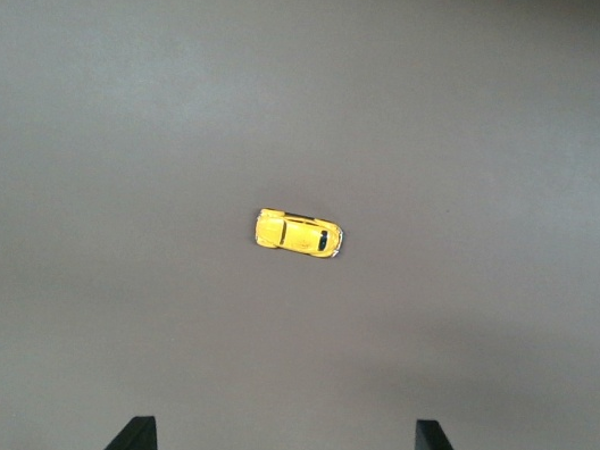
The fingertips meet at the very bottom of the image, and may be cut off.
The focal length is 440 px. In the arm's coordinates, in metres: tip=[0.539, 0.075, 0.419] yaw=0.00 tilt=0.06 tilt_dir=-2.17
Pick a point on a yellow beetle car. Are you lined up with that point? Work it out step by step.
Yellow beetle car: pixel (317, 238)
Where the gripper would land: (317, 261)
Offset right in the picture ~ 0.001 m
Offset up in the picture ~ 0.034 m
Picture right, in the arm's axes = (cos(yaw), sin(yaw)) = (cos(0.00), sin(0.00)) = (1.000, 0.000)
Picture up, in the arm's axes = (-sin(yaw), cos(yaw)) = (0.000, 1.000)
Move = offset right * picture right + offset up * picture up = 0.001 * (1.000, 0.000) + 0.034 * (0.000, 1.000) = (0.001, 0.034) m
New position = tip + move = (0.539, 0.075) + (0.001, 0.034) = (0.540, 0.109) m
Length of the move = sqrt(0.001**2 + 0.034**2) = 0.034 m
Lined up (within 0.02 m)? 0.034 >= 0.02, so no
